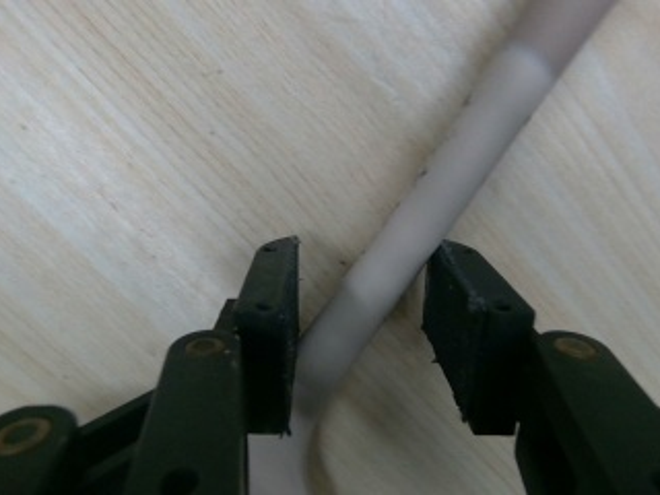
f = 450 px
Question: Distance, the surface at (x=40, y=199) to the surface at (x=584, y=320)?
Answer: It comes to 144 mm.

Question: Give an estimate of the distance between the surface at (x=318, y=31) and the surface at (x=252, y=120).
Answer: About 26 mm, straight-line.

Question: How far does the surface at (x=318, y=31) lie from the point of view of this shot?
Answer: 106 mm.

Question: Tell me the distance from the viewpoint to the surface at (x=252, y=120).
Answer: About 108 mm.

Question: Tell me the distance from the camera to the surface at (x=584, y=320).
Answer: Around 123 mm.

